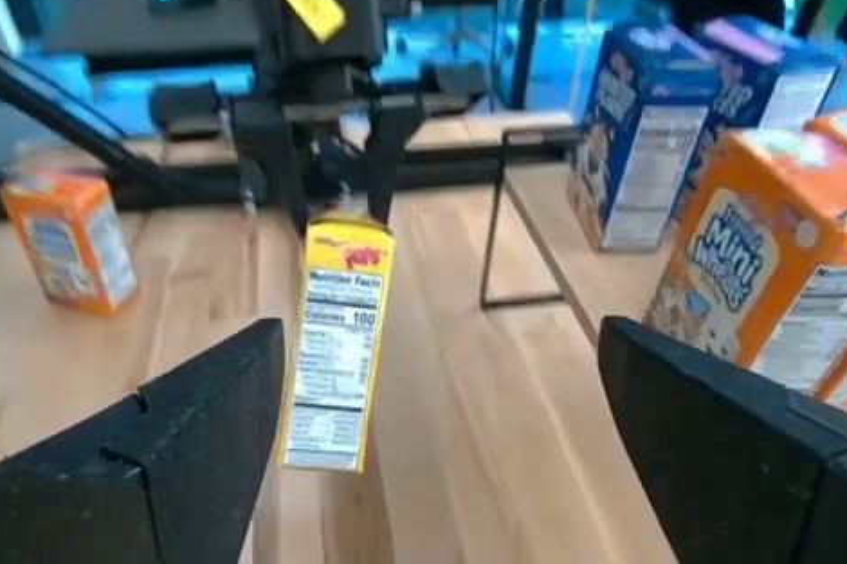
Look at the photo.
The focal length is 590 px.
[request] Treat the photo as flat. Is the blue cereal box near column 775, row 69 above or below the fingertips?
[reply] The blue cereal box near column 775, row 69 appears above the fingertips in the photo.
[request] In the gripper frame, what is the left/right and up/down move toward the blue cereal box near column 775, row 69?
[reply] The gripper should go 19.4 centimetres right and 3.2 centimetres up.
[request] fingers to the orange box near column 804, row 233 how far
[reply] Distance is 16.8 centimetres.
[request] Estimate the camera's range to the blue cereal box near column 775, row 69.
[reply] The depth is 31.0 centimetres.
